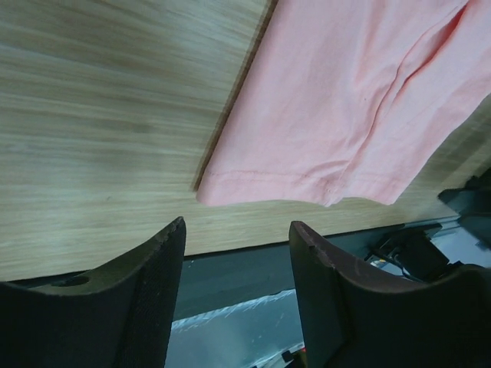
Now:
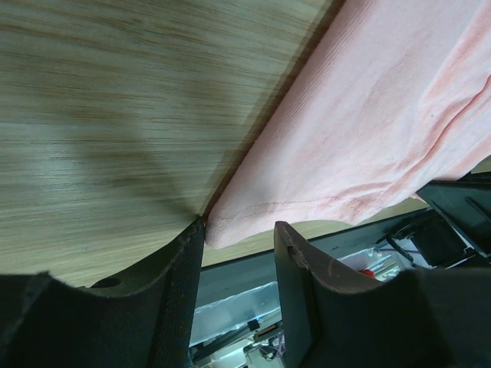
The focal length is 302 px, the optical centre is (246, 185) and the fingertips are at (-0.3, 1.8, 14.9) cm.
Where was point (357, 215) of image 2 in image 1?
[327, 193]
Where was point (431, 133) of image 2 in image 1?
[368, 114]
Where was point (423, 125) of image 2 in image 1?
[360, 107]
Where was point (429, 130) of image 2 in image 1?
[366, 112]
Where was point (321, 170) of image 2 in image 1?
[288, 142]
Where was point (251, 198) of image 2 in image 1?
[235, 162]
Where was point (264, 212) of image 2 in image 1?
[246, 180]
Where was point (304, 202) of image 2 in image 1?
[279, 175]
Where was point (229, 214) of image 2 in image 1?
[218, 171]
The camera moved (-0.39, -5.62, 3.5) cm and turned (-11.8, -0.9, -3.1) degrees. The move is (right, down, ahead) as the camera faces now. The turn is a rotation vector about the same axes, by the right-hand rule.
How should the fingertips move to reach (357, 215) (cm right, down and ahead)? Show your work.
In image 1: (327, 193)
Lens distortion: small
Corrected for the turn = (327, 193) rotated by (11.8, 0.9, 3.1) degrees = (334, 135)
Disparity in y = 135 - 215 = -80 px
Pixels from centre = 135 - 185 = -50 px
Depth = (focal length × move down - pixels from centre × move ahead) / disparity = (302 × (-5.62) - (-50) × 3.5) / (-80) = (-1697.24 - (-175)) / (-80) = -1522.24 / (-80) = 19.0 cm
Right of the camera = (x - centre x) × depth / focal length = (357 - 246) × 19.0 / 302 = 7.0 cm
Down from the camera = (y - centre y) × depth / focal length = (215 - 185) × 19.0 / 302 = 1.9 cm
Offset = (right, down, depth) - fingertips = (7.0, 1.9, 19.0) - (-0.3, 1.8, 14.9) = (7.3, 0.1, 4.1) cm
Would the fingertips close on that exact spot? no
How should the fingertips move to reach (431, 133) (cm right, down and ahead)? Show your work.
In image 1: (368, 114)
Lens distortion: small
Corrected for the turn = (368, 114) rotated by (11.8, 0.9, 3.1) degrees = (388, 51)
Disparity in y = 51 - 133 = -82 px
Pixels from centre = 51 - 185 = -134 px
Depth = (focal length × move down - pixels from centre × move ahead) / disparity = (302 × (-5.62) - (-134) × 3.5) / (-82) = (-1697.24 - (-469)) / (-82) = -1228.24 / (-82) = 15.0 cm
Right of the camera = (x - centre x) × depth / focal length = (431 - 246) × 15.0 / 302 = 9.2 cm
Down from the camera = (y - centre y) × depth / focal length = (133 - 185) × 15.0 / 302 = -2.6 cm
Offset = (right, down, depth) - fingertips = (9.2, -2.6, 15.0) - (-0.3, 1.8, 14.9) = (9.5, -4.4, 0.1) cm
Would the fingertips close on that exact spot? no
